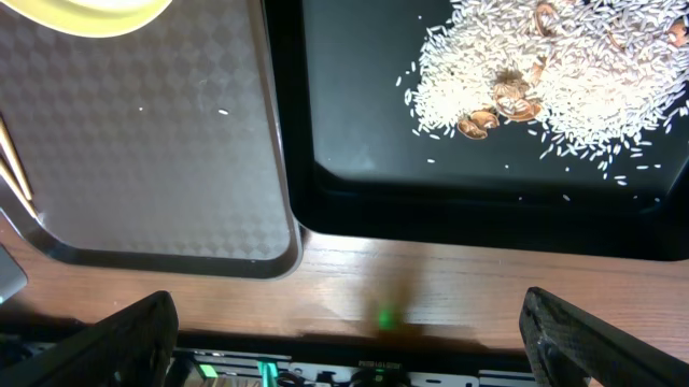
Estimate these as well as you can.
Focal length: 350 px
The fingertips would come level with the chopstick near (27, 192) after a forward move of 23.1 centimeters.
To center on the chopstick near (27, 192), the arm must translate left.
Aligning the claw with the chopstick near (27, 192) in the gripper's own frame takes 30.6 centimeters to the left and 6.9 centimeters down.
